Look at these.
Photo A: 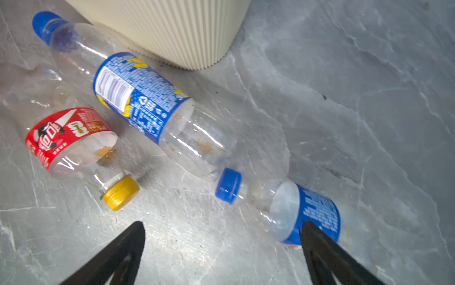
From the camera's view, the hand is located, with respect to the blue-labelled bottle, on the right.
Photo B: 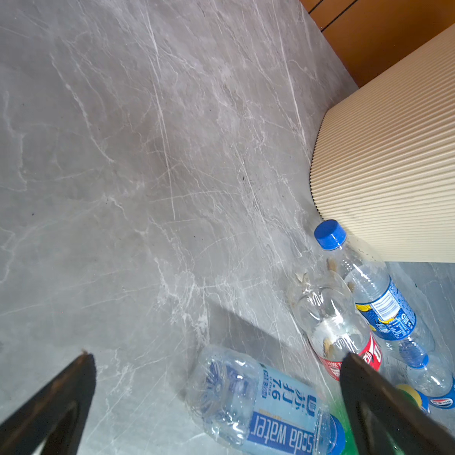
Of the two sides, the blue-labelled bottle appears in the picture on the right.
